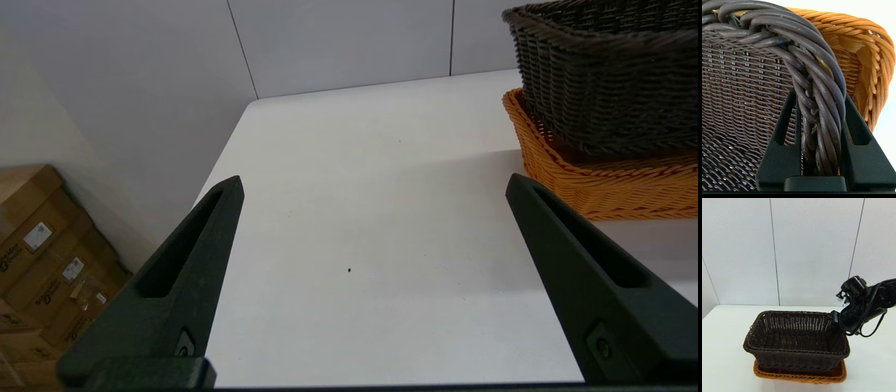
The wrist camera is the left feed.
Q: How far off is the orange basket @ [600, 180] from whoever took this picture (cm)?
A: Depth: 29.3 cm.
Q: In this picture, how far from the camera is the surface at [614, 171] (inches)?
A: About 11.6 in.
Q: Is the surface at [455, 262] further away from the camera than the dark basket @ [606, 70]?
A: Yep.
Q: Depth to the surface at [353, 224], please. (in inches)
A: Estimated at 16.4 in.
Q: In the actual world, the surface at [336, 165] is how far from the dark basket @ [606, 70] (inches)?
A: Just about 13.2 in.
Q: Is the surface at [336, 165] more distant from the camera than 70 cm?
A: Nope.
